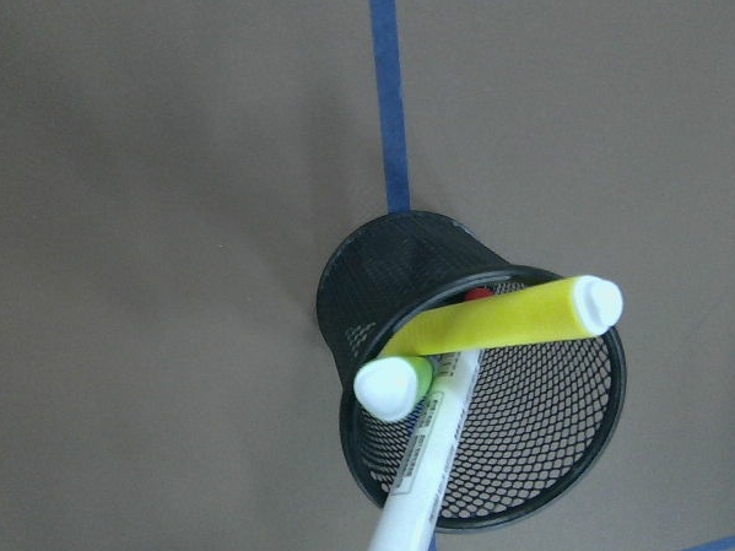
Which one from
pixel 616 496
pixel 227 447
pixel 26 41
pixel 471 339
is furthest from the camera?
pixel 616 496

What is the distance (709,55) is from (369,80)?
153 mm

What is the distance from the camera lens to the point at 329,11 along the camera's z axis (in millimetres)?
214

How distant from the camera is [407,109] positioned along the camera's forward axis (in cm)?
23.1

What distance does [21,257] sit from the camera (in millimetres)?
220

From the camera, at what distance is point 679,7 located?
0.788ft

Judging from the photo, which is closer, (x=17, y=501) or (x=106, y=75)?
(x=106, y=75)

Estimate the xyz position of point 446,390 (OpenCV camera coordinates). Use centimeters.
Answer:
(2.5, 3.7, 18.2)

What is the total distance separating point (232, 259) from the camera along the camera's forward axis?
0.24 m

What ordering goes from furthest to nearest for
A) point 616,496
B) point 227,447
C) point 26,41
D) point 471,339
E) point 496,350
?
point 616,496
point 227,447
point 496,350
point 26,41
point 471,339

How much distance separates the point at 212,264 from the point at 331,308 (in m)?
0.05

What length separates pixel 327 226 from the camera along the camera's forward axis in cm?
24.0

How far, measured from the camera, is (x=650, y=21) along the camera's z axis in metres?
0.24

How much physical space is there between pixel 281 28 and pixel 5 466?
0.22 metres

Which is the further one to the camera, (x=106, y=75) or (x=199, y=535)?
(x=199, y=535)

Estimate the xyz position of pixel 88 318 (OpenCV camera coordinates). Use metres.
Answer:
(-0.113, 0.017, 0.233)

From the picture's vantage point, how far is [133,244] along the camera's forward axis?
0.23 meters

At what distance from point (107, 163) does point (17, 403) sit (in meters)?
0.11

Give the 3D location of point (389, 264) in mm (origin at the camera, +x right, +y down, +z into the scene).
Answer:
(8, -4, 205)

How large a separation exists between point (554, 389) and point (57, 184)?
0.20 metres

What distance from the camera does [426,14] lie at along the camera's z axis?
0.22 m

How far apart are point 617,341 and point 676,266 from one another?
0.14 metres

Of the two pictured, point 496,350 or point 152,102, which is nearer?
point 152,102
